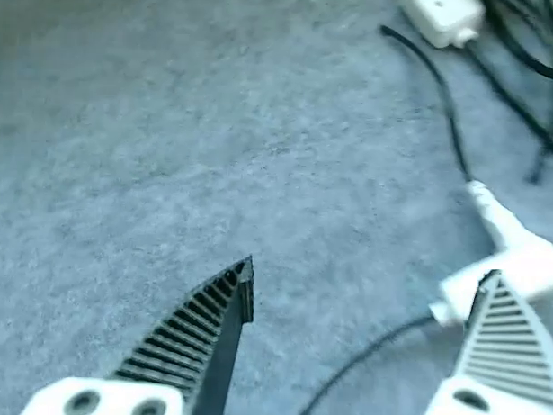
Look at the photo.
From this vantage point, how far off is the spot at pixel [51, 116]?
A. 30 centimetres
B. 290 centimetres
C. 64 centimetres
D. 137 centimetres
A
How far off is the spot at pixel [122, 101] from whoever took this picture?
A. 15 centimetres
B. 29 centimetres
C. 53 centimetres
B
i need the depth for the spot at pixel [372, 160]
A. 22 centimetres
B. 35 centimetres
A
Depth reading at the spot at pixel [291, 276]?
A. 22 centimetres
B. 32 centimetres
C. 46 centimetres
A
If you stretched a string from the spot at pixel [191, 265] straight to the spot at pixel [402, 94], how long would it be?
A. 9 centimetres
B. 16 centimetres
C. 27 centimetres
B
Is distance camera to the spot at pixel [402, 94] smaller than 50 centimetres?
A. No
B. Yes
B
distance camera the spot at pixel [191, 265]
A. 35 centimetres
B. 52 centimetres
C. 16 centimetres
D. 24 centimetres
D
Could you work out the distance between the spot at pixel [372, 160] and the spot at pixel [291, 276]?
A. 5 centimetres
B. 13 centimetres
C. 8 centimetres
C
